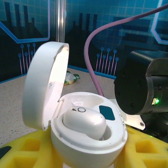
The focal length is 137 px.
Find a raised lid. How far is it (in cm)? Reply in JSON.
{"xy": [45, 88], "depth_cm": 5.2}
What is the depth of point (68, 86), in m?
0.572
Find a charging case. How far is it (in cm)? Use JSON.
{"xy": [80, 151], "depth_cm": 5.3}
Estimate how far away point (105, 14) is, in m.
0.686
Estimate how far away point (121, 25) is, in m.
0.671
